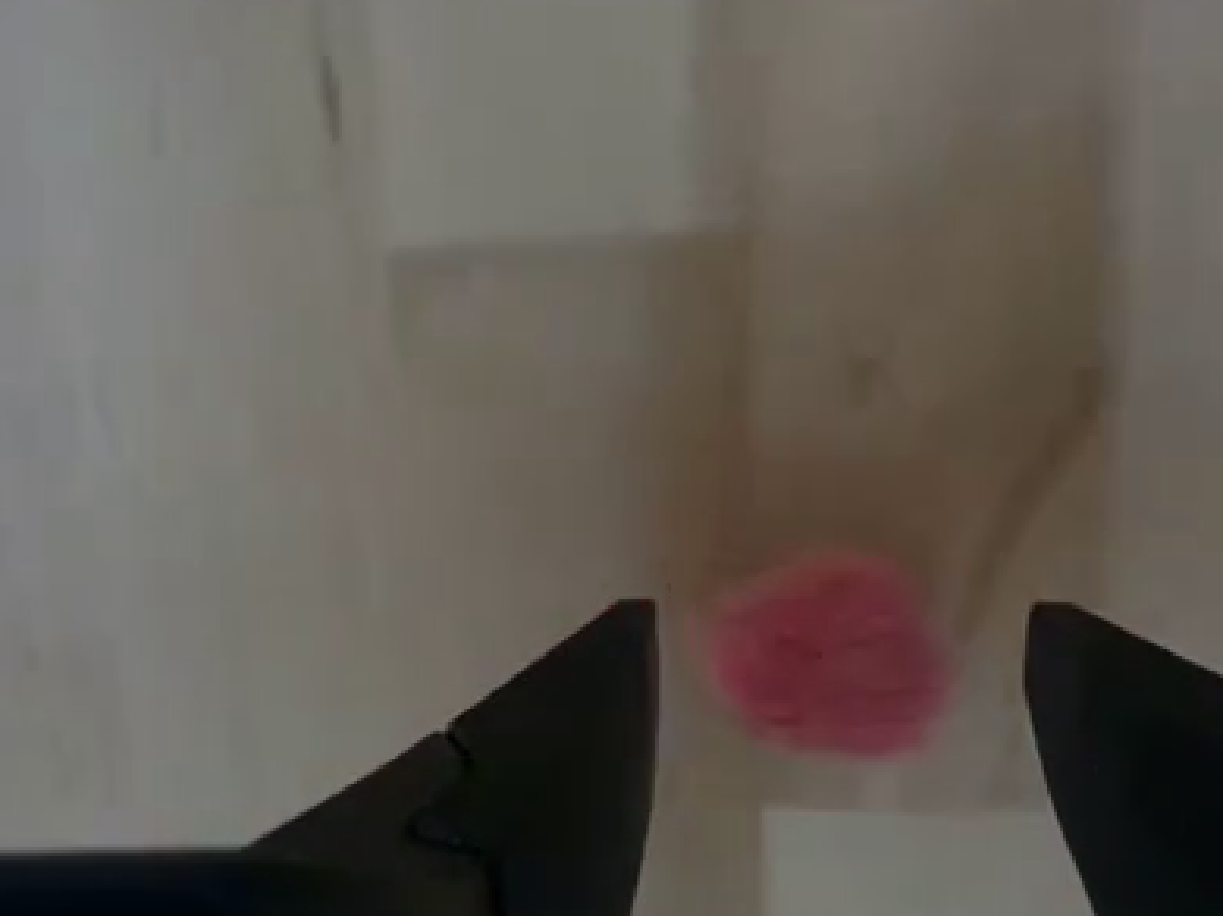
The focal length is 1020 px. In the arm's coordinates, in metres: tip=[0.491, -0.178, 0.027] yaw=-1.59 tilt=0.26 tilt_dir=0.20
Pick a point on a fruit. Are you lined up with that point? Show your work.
Fruit: at (829, 660)
Spot straight below the gripper: (843, 615)
Error right in the image ≈ -0.002 m
Error up in the image ≈ -0.005 m
Image right, in the arm's axes = (cos(yaw), sin(yaw)) = (cos(-1.59), sin(-1.59)) = (-0.019, -1.000)
Image up, in the arm's axes = (-sin(yaw), cos(yaw)) = (1.000, -0.019)
Move = error right × image right + error up × image up = -0.002 × (-0.019, -1.000) + (-0.005) × (1.000, -0.019) = (-0.005, 0.002) m
Target = tip + move = (0.491, -0.178) + (-0.005, 0.002) = (0.486, -0.176) m
Length of the move = √((-0.005)² + 0.002²) = 0.005 m
Lined up (within 0.02 m)? 0.005 < 0.02, so yes
